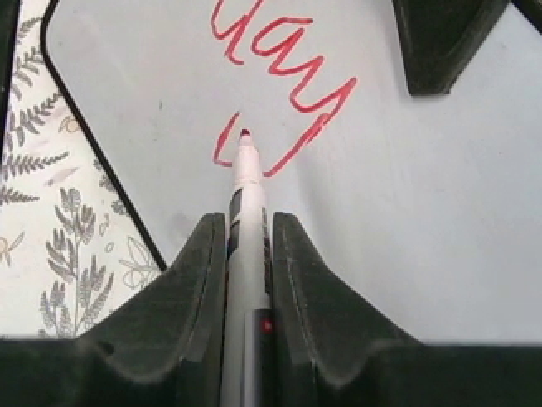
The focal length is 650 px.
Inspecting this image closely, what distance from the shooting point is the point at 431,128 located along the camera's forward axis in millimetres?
205

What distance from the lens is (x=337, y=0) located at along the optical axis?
0.218 metres

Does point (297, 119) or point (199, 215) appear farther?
point (199, 215)

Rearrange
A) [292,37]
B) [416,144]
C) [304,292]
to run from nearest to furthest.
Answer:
[304,292], [416,144], [292,37]

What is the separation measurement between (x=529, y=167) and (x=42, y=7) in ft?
0.969

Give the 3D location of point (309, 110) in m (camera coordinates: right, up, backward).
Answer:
(0.014, 0.034, -0.236)

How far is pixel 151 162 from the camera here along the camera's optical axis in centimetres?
30.9

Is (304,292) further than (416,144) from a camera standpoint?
No

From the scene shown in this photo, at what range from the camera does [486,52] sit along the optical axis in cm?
18.8

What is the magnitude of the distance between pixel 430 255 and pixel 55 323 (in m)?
0.194

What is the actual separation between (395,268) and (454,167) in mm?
43

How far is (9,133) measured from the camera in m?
0.349

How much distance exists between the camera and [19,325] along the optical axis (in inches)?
12.69

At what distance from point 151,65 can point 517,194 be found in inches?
6.79

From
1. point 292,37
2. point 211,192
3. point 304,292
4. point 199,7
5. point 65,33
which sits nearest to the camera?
point 304,292

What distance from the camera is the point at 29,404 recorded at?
3.3 centimetres

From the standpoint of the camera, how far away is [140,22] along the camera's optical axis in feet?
0.957

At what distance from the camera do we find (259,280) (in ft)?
0.435

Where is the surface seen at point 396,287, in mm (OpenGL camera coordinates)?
(43, -28, -227)

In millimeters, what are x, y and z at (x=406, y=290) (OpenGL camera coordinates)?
(46, -29, -224)

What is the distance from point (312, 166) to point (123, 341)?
0.553 feet

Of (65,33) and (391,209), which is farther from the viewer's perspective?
(65,33)

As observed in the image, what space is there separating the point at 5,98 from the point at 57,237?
9.1 centimetres
